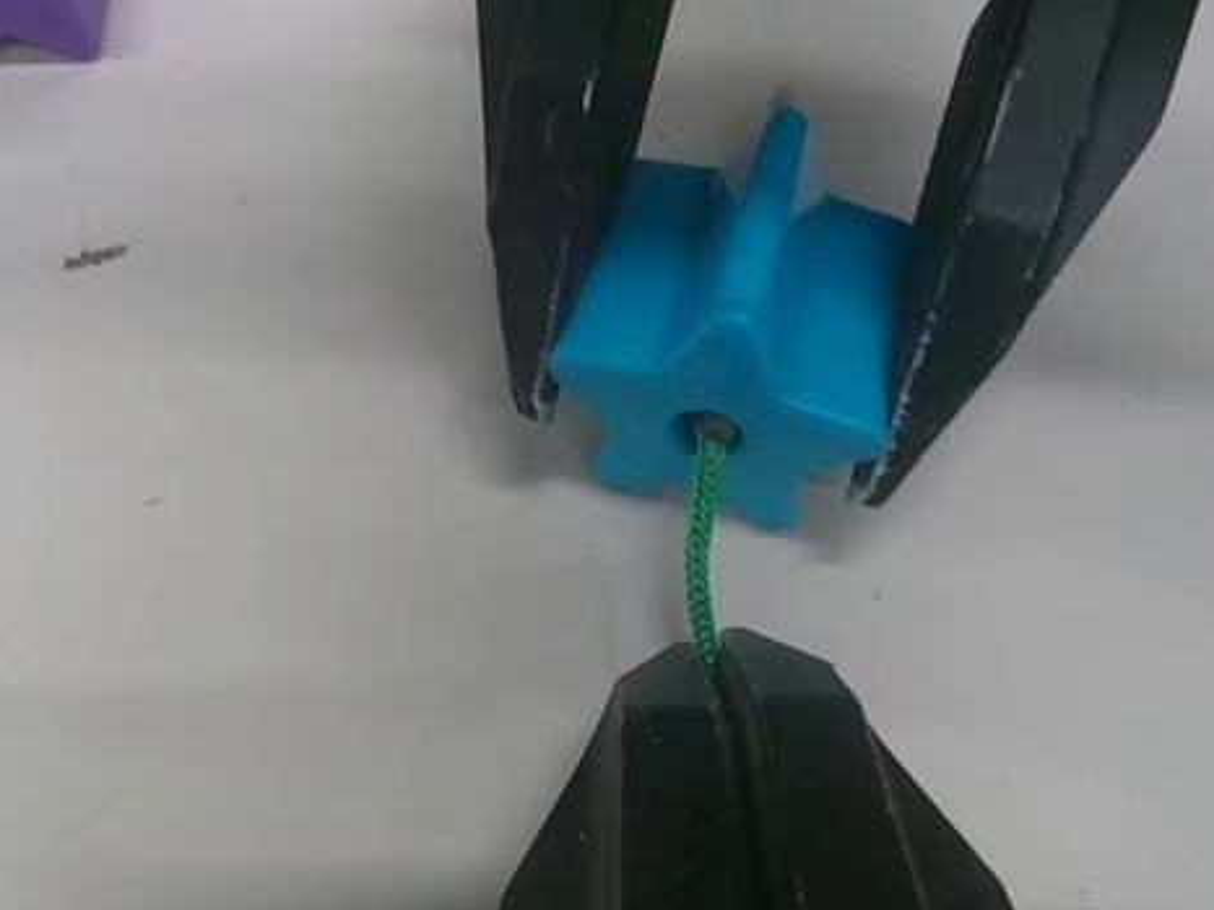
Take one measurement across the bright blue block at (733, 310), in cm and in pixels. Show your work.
Actual size ≈ 3.1 cm
Edges: (601, 251), (891, 380)
Size in pixels = √((891 - 601)² + (380 - 251)²) = 317 px
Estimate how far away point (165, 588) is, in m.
0.105
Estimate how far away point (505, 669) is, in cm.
10.2
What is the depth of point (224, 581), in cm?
10.5
